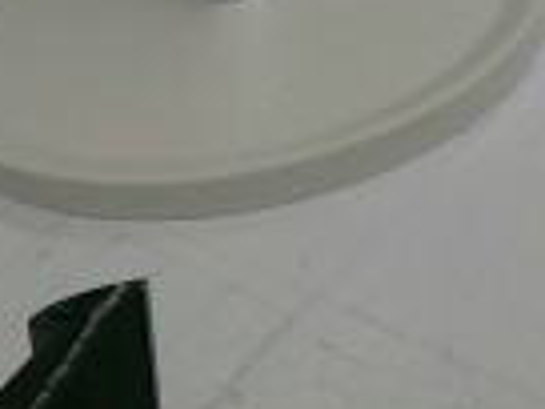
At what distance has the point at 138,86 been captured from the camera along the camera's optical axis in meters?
0.267

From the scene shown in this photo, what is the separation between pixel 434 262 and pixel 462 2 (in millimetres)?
101

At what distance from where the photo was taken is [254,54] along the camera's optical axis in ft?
0.878

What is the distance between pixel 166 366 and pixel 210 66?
0.106 meters

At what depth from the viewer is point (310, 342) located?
0.190 metres

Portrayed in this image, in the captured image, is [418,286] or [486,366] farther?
[418,286]

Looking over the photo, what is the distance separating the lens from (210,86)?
258 millimetres

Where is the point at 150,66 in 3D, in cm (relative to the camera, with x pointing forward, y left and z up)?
(27.4, 3.6, 4.1)

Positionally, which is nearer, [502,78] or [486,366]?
[486,366]

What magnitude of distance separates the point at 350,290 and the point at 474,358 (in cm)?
3.5

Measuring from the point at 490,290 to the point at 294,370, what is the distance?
48mm

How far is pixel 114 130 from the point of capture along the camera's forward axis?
0.823 ft

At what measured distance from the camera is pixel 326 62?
25.6 cm

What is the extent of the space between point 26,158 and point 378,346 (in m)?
0.118

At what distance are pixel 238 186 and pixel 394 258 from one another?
46mm

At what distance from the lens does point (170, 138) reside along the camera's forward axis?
0.793 feet

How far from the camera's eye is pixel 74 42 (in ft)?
0.968

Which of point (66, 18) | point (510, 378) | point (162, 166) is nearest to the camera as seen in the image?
point (510, 378)

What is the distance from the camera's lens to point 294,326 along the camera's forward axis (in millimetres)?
196

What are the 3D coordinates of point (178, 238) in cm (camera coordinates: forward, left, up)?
(22.8, 2.3, -0.9)

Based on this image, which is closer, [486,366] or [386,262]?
[486,366]

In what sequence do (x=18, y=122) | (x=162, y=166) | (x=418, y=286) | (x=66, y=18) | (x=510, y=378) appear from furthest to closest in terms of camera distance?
(x=66, y=18) > (x=18, y=122) > (x=162, y=166) > (x=418, y=286) > (x=510, y=378)

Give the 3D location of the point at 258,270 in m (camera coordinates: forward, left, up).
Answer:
(0.212, 0.003, -0.016)
